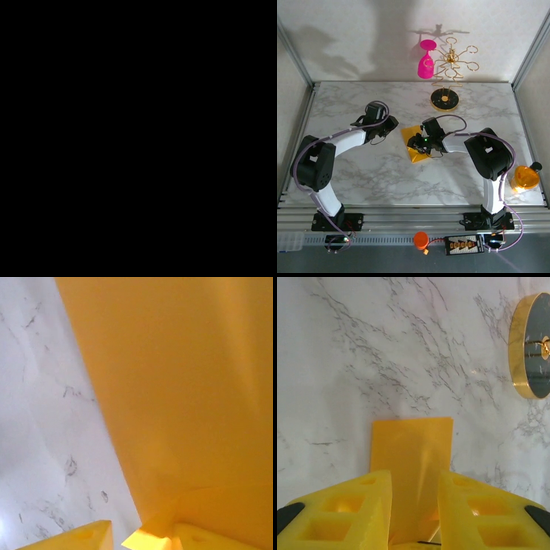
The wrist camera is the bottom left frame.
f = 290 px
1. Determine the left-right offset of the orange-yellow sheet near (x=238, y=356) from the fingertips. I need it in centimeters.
right by 2.1 cm
